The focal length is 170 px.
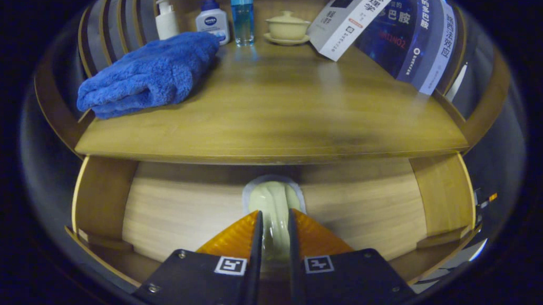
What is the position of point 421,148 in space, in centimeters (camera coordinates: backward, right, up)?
(-11.7, 14.1, 0.3)

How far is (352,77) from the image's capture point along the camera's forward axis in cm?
18.7

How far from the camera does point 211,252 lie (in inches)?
3.12

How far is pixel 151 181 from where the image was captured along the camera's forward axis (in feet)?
0.740

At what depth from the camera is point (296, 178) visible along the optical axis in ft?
0.741

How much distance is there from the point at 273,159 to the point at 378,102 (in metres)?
0.138

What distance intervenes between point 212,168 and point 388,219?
271mm

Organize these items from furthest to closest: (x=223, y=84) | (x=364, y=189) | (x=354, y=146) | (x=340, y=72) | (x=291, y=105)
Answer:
(x=364, y=189), (x=340, y=72), (x=223, y=84), (x=291, y=105), (x=354, y=146)

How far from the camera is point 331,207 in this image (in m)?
0.204

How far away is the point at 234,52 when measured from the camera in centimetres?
24.0

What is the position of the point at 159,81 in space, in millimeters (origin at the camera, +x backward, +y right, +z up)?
(-115, -99, 70)

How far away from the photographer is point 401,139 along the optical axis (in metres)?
0.123

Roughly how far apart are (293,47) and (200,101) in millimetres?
220

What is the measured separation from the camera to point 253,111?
141 mm

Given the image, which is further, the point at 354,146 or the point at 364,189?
the point at 364,189

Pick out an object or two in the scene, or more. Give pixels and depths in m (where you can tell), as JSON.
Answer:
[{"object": "pale cream pouch", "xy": [273, 204]}, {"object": "countertop", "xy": [278, 115], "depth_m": 0.138}, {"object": "folded blue towel", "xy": [146, 78], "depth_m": 0.109}, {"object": "clear blue bottle", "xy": [242, 17]}, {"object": "open drawer", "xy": [173, 209], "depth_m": 0.205}, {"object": "saucer", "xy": [287, 41], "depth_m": 0.242}]

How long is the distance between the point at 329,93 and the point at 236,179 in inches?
6.72

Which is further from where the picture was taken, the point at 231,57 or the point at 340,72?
the point at 231,57
